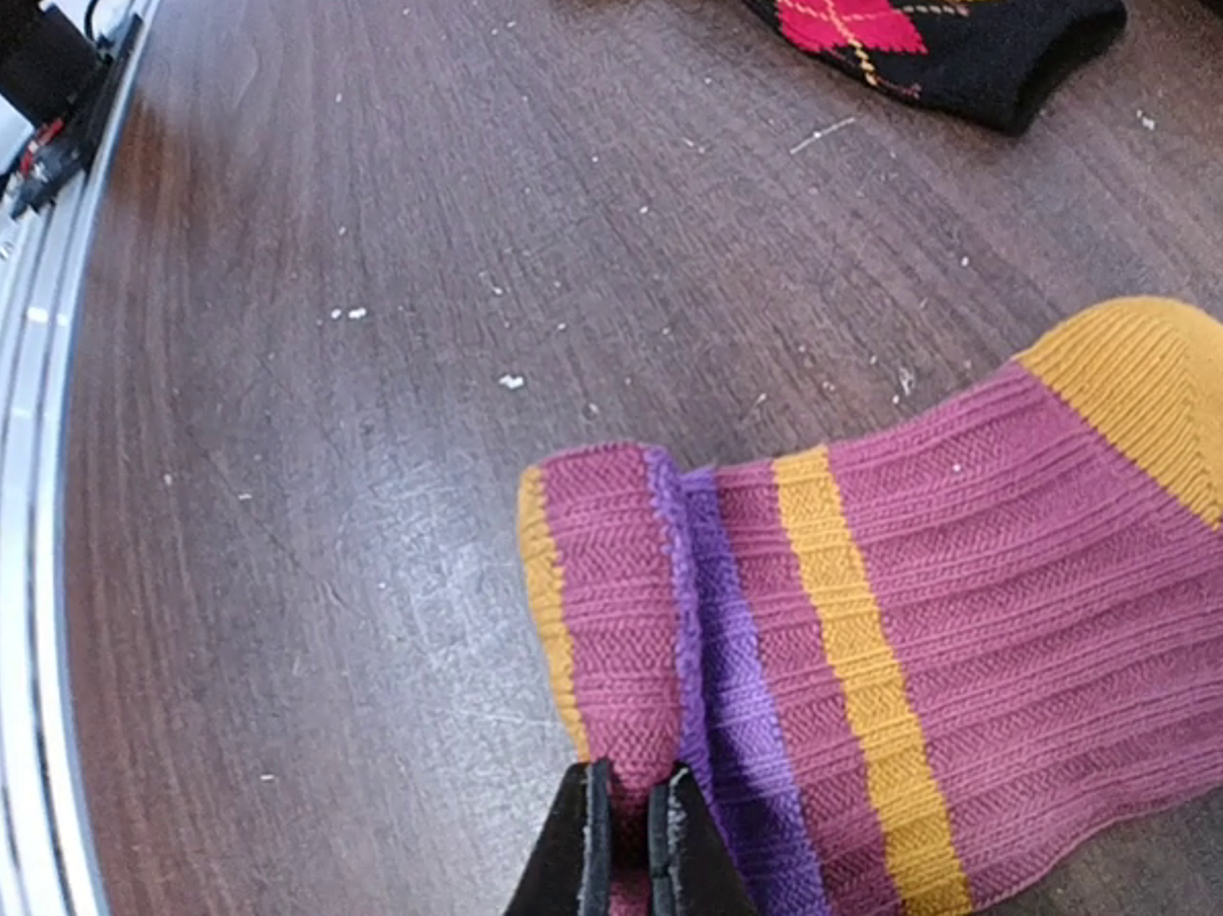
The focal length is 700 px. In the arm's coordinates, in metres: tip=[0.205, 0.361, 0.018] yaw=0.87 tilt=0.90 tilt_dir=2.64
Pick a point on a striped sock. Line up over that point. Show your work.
Striped sock: at (935, 648)
Where the gripper would land: (632, 792)
Error right in the image ≈ 0.046 m
Error up in the image ≈ 0.018 m
Image right, in the arm's axes = (cos(yaw), sin(yaw)) = (cos(0.87), sin(0.87)) = (0.645, 0.764)
Image up, in the arm's axes = (-sin(yaw), cos(yaw)) = (-0.764, 0.645)
Move = error right × image right + error up × image up = 0.046 × (0.645, 0.764) + 0.018 × (-0.764, 0.645) = (0.016, 0.047) m
Goal = tip + move = (0.205, 0.361) + (0.016, 0.047) = (0.221, 0.408) m
Distance to move = √(0.016² + 0.047²) = 0.050 m
Lined up before the move (within 0.02 m)? 0.050 ≥ 0.02, so no
